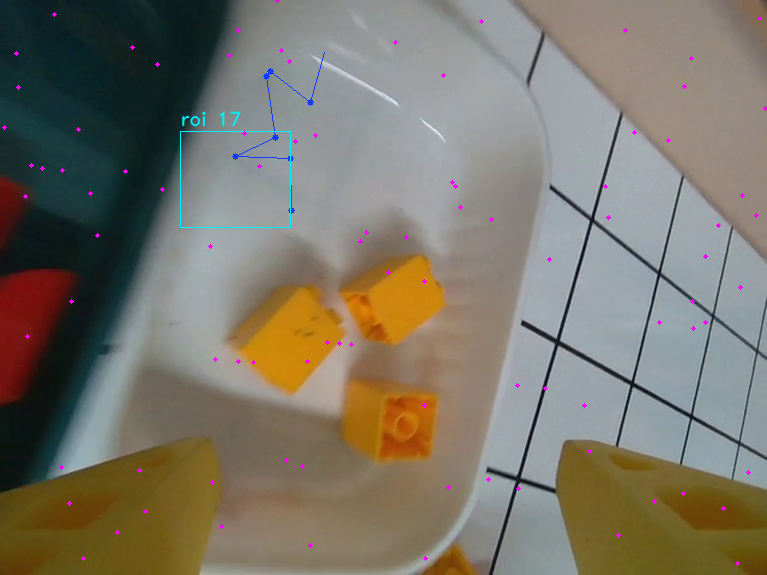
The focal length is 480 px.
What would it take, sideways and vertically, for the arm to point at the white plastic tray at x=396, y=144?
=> right 0.006 metres, then up 0.027 metres
